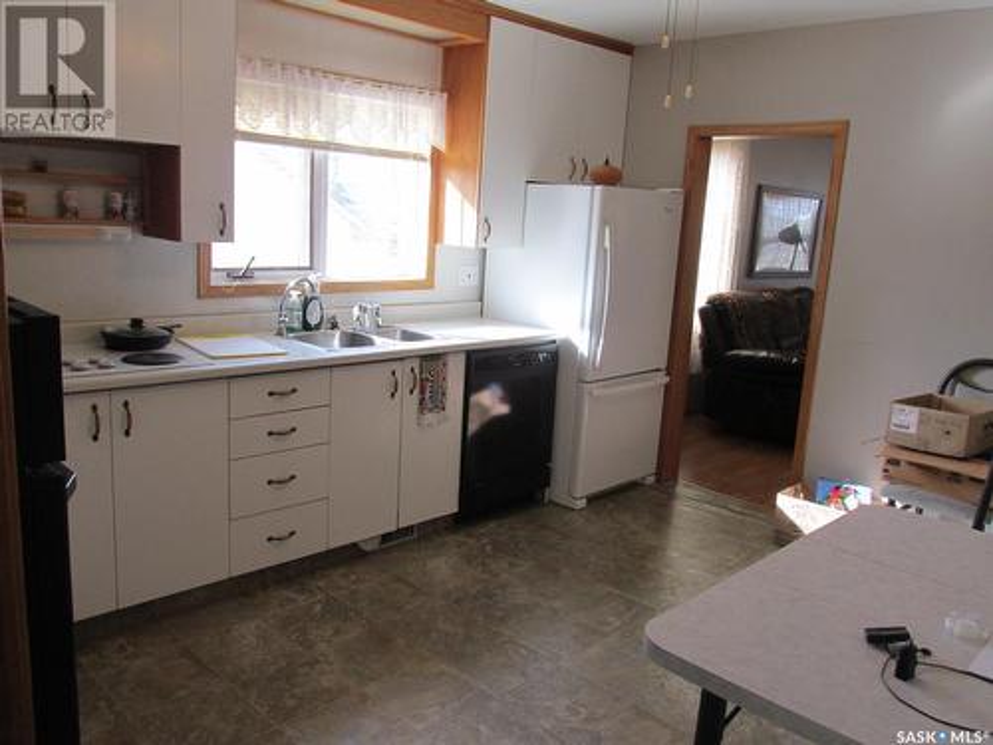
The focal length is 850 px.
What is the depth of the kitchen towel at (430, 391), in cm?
366.8
